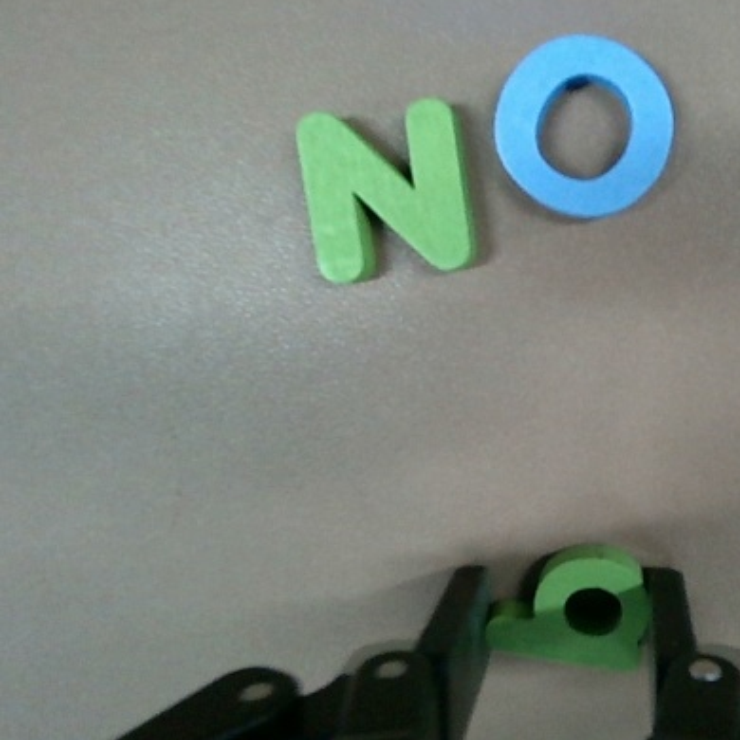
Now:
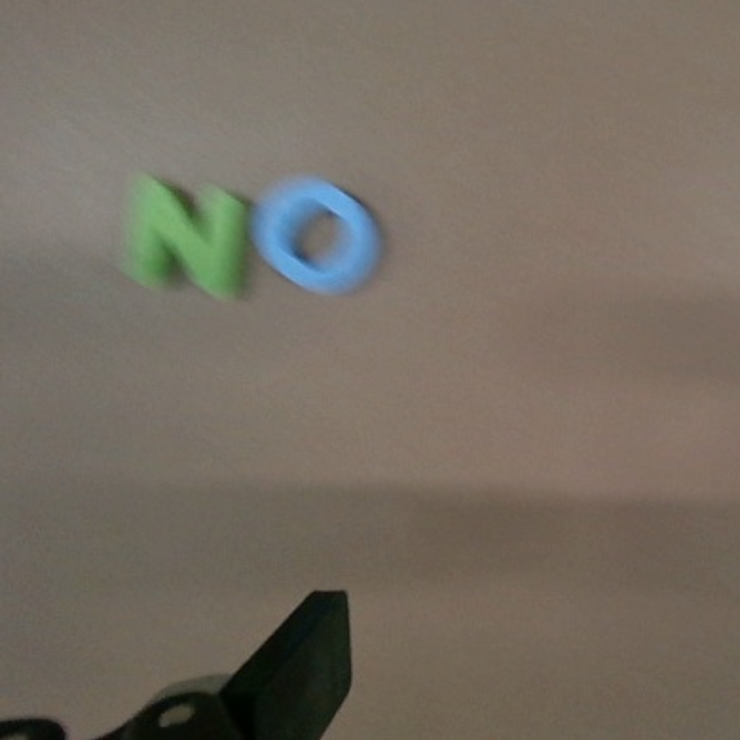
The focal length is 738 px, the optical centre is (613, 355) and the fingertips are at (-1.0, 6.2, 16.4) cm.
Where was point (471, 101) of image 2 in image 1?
out of view
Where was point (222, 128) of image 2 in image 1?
[411, 6]
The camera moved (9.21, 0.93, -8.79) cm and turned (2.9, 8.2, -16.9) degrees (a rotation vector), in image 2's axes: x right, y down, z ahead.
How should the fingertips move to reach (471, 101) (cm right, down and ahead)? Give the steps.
Same point in image 1: out of view, so can't triangulate
Depth by eye ≈ 23.3 cm
Right of the camera = (x - centre x) · depth / focal length = (471 - 613) · 23.3 / 738 = -4.5 cm
Down from the camera = (y - centre y) · depth / focal length = (101 - 355) · 23.3 / 738 = -8.0 cm
Offset = (right, down, depth) - fingertips = (-4.5, -8.0, 23.3) - (-1.0, 6.2, 16.4) = (-3.5, -14.2, 6.9) cm
Between the fingers? no
